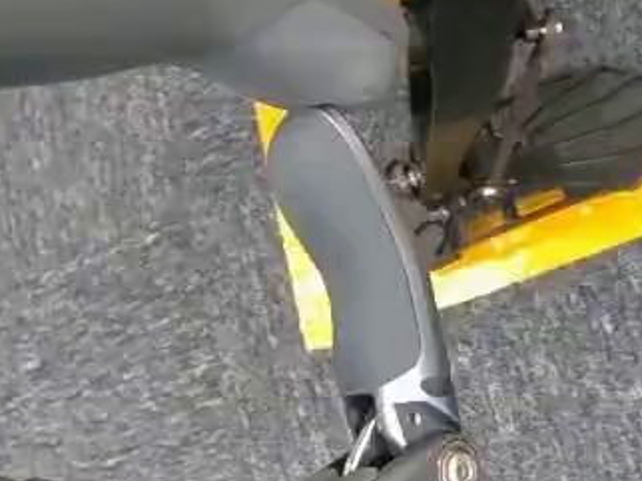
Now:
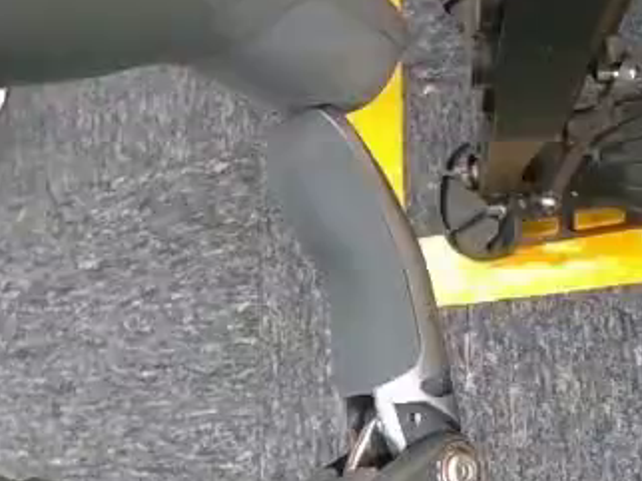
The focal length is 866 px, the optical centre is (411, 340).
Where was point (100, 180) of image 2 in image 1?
[27, 279]
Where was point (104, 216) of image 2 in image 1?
[38, 314]
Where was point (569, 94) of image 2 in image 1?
[499, 73]
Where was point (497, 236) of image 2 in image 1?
[444, 241]
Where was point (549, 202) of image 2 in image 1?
[491, 192]
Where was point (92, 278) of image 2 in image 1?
[36, 378]
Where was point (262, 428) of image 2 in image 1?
out of view
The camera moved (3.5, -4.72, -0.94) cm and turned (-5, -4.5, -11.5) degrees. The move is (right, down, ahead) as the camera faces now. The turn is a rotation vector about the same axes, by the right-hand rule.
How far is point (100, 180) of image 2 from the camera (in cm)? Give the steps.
Same point in image 1: (27, 279)
Lens distortion: small
Corrected for the turn = (27, 279) rotated by (5, 4.5, 11.5) degrees = (128, 138)
Parallax in y = 138 - 180 = -42 px
Pixels from centre = 138 - 340 = -202 px
Depth = (focal length · move down - pixels from centre · move ahead) / parallax = (866 · (-4.72) - (-202) · (-0.94)) / (-42) = (-4087.52 - 189.88) / (-42) = -4277.4 / (-42) = 101.8 cm
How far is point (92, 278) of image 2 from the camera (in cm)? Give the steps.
Same point in image 1: (36, 378)
Lens distortion: small
Corrected for the turn = (36, 378) rotated by (5, 4.5, 11.5) degrees = (120, 236)
Parallax in y = 236 - 278 = -42 px
Pixels from centre = 236 - 340 = -104 px
Depth = (focal length · move down - pixels from centre · move ahead) / parallax = (866 · (-4.72) - (-104) · (-0.94)) / (-42) = (-4087.52 - 97.76) / (-42) = -4185.28 / (-42) = 99.6 cm
